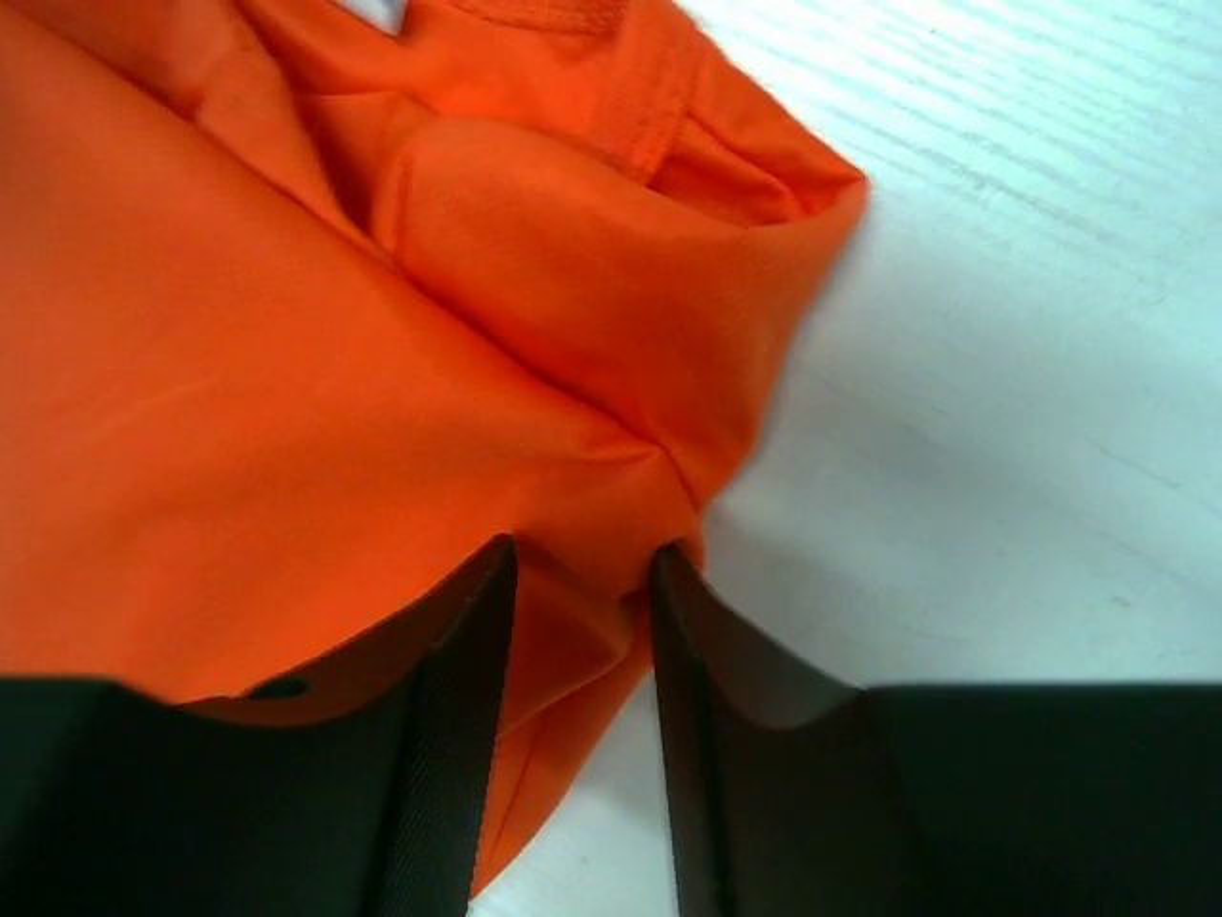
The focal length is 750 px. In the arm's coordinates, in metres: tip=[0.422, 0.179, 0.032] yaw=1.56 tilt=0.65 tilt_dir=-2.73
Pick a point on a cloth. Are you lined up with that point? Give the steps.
Cloth: pixel (363, 300)
Going straight down, the gripper lands at: (579, 553)
Error right in the image ≈ -0.039 m
Error up in the image ≈ 0.049 m
Image right, in the arm's axes = (cos(yaw), sin(yaw)) = (cos(1.56), sin(1.56)) = (0.011, 1.000)
Image up, in the arm's axes = (-sin(yaw), cos(yaw)) = (-1.000, 0.011)
Move = error right × image right + error up × image up = -0.039 × (0.011, 1.000) + 0.049 × (-1.000, 0.011) = (-0.049, -0.038) m
Target = tip + move = (0.422, 0.179) + (-0.049, -0.038) = (0.373, 0.141) m
Length of the move = √((-0.049)² + (-0.038)²) = 0.062 m
Lined up (within 0.02 m)? 0.062 ≥ 0.02, so no
